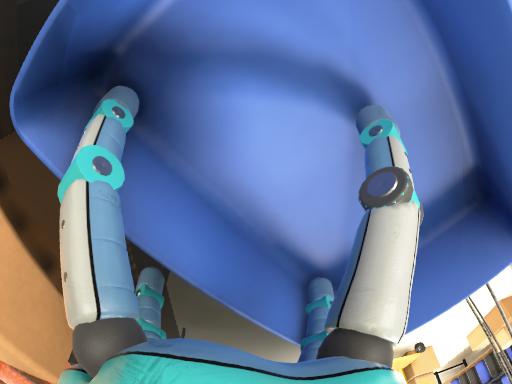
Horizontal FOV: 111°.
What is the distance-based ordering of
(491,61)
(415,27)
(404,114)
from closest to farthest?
(491,61), (415,27), (404,114)

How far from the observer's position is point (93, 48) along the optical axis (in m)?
0.072

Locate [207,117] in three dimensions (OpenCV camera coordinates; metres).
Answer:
(-0.021, -0.032, 0.108)

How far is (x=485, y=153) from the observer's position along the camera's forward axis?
104 mm

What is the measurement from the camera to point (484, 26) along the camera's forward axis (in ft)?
0.172

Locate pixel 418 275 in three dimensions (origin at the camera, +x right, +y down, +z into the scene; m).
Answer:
(0.100, 0.051, 0.136)

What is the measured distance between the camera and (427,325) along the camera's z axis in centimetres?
200.2

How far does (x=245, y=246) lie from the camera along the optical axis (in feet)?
0.423

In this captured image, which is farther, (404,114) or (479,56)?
(404,114)

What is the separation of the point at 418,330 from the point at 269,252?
2.827 meters

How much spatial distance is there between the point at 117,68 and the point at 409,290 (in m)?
0.127

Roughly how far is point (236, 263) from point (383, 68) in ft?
0.351

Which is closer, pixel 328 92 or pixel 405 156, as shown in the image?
pixel 405 156

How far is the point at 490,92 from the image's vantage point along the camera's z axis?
73 millimetres

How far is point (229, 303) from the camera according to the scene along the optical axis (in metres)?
0.093

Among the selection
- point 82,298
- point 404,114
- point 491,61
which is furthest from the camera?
point 404,114

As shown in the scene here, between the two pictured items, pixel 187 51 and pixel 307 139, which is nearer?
pixel 187 51

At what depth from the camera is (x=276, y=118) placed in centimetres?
10.9

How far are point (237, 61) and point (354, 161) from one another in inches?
2.75

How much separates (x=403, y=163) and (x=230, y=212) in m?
0.087

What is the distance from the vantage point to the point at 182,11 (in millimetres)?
84

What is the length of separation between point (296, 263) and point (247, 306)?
61mm

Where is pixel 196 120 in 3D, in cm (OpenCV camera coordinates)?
(-2.5, -3.1, 10.8)
